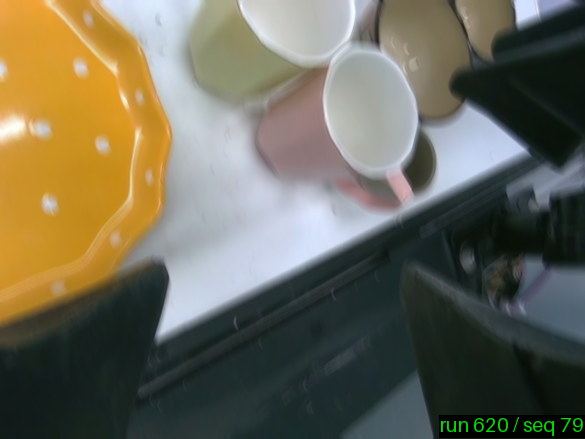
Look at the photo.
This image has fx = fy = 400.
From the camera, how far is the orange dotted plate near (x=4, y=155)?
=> roughly 204 mm
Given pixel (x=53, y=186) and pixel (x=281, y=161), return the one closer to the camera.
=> pixel (x=53, y=186)
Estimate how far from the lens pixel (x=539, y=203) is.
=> roughly 579 mm
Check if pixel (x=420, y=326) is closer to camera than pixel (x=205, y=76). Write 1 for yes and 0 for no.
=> 1
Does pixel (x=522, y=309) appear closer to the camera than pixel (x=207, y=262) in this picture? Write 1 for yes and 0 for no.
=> 0
